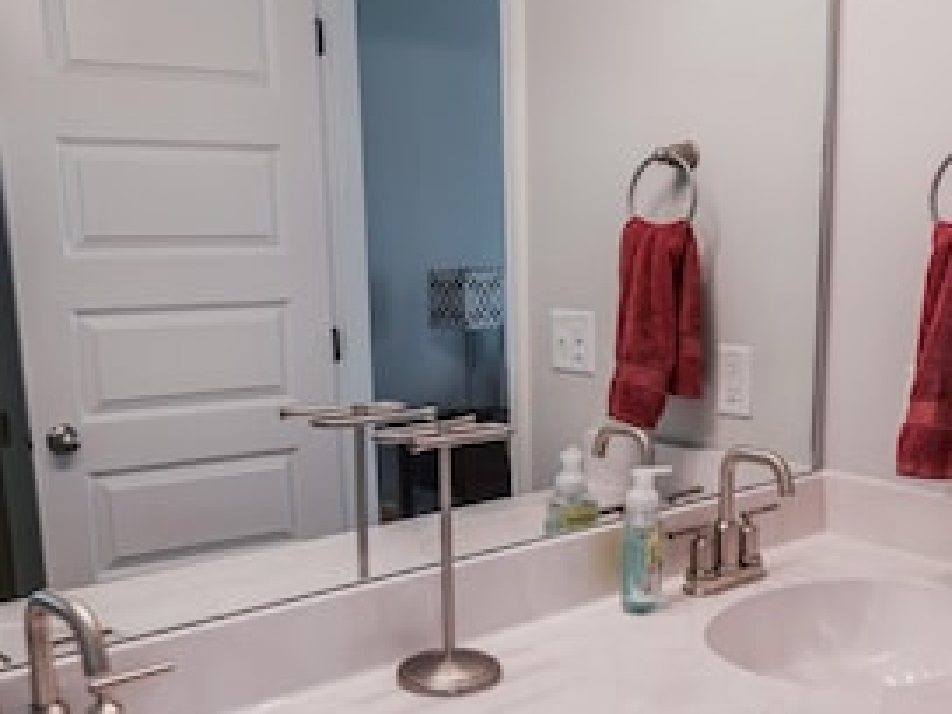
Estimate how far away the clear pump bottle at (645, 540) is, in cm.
156.2
